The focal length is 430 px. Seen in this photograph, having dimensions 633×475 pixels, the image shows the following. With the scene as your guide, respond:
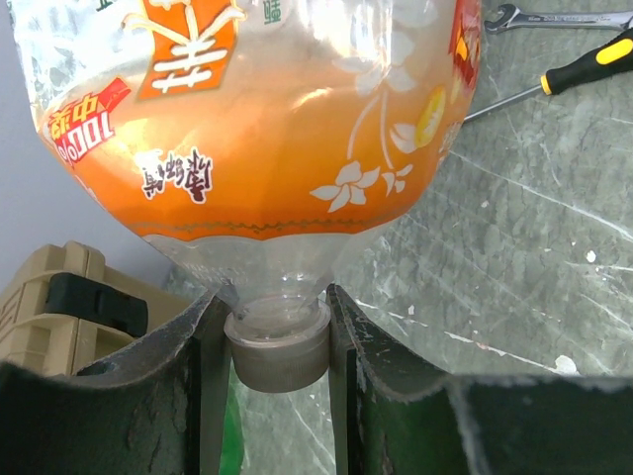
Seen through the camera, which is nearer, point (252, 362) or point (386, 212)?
point (386, 212)

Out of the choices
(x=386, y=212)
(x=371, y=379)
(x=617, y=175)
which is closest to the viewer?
(x=371, y=379)

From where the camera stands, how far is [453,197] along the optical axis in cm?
40.0

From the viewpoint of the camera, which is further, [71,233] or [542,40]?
[71,233]

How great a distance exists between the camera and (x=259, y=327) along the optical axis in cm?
11.3

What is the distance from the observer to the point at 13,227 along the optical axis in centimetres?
55.3

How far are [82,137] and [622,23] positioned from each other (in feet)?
1.431

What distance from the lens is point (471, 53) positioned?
3.61 inches

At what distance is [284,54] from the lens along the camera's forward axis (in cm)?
7.3

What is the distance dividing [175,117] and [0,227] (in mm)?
610

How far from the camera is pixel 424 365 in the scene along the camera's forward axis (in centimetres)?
8.0

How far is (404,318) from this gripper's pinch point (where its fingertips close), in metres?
0.255

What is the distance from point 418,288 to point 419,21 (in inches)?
12.92

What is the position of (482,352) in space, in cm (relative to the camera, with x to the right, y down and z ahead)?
(12.5, 8.7, 32.6)

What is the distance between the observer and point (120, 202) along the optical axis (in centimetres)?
8.6

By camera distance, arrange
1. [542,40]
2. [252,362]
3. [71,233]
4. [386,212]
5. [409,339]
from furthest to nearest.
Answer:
1. [71,233]
2. [542,40]
3. [409,339]
4. [252,362]
5. [386,212]

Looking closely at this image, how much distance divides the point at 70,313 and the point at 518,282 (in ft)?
1.332

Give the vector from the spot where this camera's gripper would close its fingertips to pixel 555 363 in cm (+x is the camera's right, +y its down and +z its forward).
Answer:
(17.3, 6.7, 14.4)

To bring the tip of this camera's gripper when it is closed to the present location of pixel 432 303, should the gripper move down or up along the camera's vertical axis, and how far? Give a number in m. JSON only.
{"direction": "down", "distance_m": 0.038}

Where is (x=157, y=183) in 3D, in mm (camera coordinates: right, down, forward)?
(-30, -10, 80)

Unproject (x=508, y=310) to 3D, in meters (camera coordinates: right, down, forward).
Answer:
(0.145, 0.055, 0.327)

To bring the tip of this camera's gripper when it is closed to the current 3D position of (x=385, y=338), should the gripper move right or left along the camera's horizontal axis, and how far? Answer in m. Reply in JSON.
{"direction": "right", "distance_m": 0.027}

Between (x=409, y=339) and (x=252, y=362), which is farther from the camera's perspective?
(x=409, y=339)

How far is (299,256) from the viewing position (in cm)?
9.2

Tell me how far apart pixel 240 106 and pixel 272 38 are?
1.3 cm

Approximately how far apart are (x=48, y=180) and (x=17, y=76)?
0.136m

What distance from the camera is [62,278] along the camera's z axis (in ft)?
1.400
